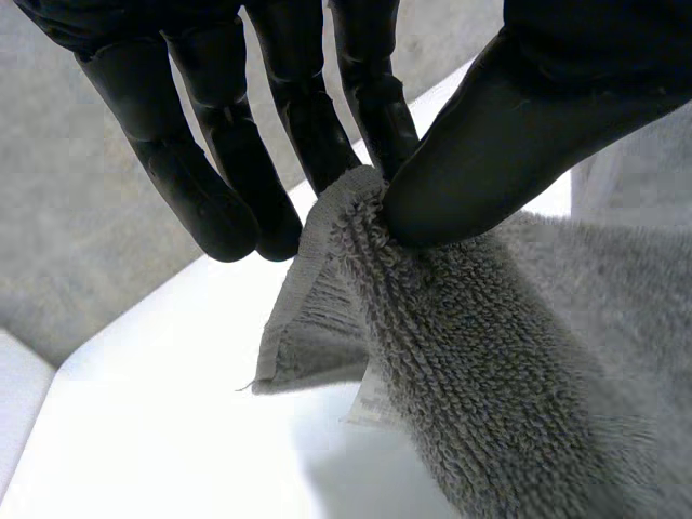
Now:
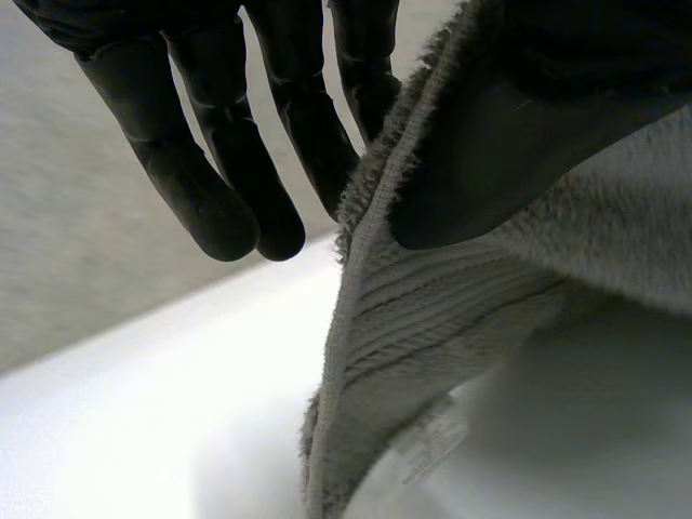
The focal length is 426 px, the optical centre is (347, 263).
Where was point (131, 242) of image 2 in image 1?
hidden
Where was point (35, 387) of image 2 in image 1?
[200, 281]
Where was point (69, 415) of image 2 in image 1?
[247, 287]
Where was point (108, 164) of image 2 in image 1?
hidden
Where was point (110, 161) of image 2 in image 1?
hidden
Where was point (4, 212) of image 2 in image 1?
[128, 146]
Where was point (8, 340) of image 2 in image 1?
[159, 252]
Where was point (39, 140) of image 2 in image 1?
hidden
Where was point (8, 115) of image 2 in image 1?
hidden
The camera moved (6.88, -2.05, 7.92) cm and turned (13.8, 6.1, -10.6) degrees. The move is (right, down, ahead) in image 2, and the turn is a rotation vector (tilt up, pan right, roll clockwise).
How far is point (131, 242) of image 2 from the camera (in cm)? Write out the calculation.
In image 1: hidden, so can't triangulate
Depth by eye ≈ 59.0 cm
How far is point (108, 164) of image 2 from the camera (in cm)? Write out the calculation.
In image 1: hidden, so can't triangulate
Depth by eye ≈ 56.4 cm
